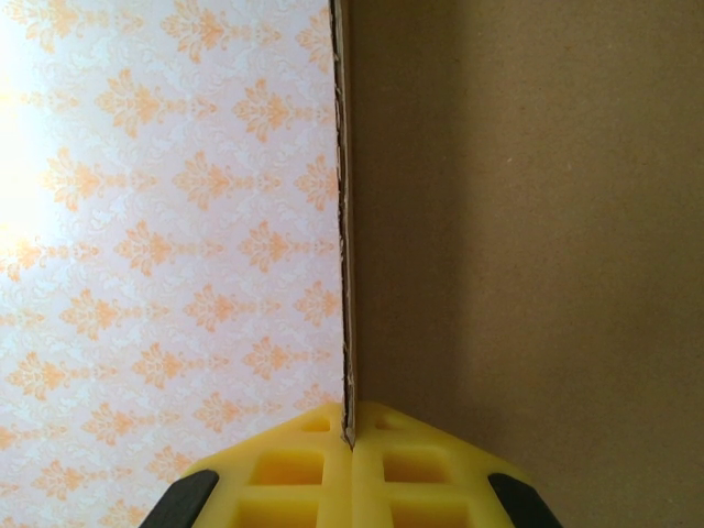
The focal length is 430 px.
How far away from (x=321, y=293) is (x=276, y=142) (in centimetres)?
17.9

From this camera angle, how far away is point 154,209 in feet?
1.456

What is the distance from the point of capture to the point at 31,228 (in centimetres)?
42.4

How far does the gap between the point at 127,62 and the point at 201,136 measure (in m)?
0.090

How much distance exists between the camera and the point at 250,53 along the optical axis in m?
0.417

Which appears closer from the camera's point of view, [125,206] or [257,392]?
[125,206]

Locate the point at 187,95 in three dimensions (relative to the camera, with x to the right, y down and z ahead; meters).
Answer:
(-0.154, -0.165, 0.417)

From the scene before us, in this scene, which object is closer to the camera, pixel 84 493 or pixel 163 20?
pixel 163 20

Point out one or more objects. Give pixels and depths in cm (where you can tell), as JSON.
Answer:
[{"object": "cardboard", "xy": [528, 220]}, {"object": "patterned enclosure wall", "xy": [165, 220], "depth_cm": 45.0}]

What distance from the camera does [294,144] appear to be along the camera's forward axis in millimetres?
453

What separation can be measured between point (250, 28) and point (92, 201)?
0.230 meters

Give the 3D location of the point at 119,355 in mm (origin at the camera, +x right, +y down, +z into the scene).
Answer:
(-257, 103, 486)

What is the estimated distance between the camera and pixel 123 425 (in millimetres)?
515

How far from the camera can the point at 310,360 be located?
54.0cm

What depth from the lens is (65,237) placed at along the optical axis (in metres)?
0.434

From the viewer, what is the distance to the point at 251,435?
55.8cm

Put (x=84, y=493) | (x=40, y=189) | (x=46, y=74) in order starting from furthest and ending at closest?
(x=84, y=493) > (x=40, y=189) > (x=46, y=74)

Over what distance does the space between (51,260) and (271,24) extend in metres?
0.323
